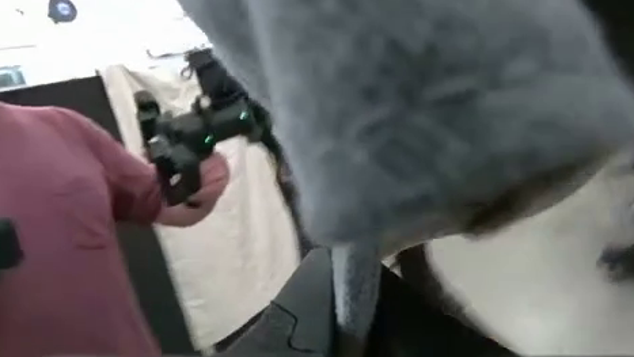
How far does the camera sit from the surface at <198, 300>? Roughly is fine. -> 2.1 m
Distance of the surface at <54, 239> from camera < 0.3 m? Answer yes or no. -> No
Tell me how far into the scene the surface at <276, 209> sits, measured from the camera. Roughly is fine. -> 2.5 m
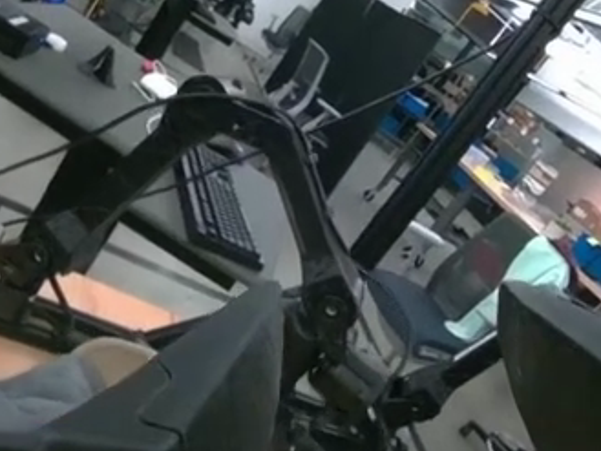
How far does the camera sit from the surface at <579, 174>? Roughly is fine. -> 5.5 m
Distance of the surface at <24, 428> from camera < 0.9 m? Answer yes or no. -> Yes
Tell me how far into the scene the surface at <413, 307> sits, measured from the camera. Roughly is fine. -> 2.7 m
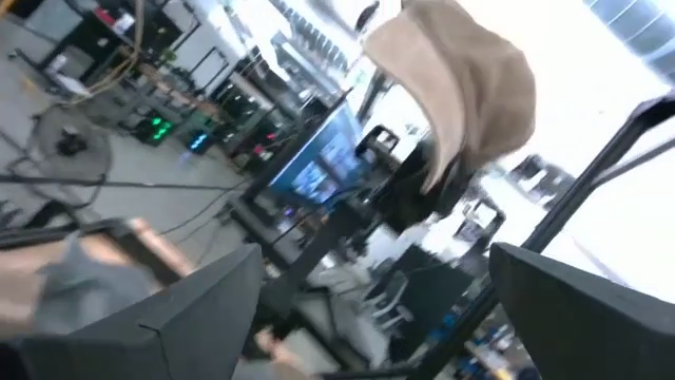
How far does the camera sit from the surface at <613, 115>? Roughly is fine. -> 2.7 m
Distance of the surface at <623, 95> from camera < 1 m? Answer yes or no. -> No
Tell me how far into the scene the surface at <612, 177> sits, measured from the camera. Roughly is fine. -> 0.7 m
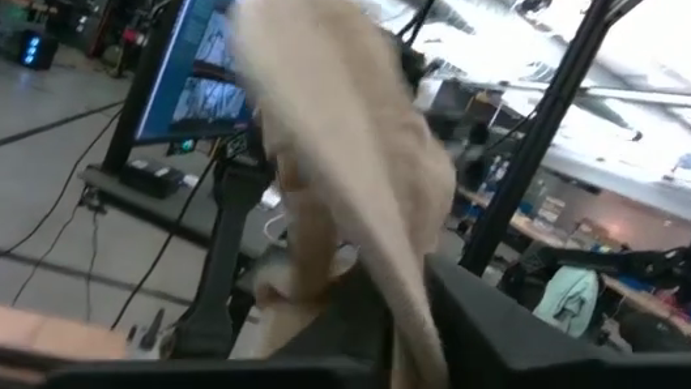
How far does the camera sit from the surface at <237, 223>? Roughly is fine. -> 0.7 m
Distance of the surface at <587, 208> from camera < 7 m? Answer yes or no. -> Yes
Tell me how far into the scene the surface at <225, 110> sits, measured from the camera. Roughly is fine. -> 1.3 m
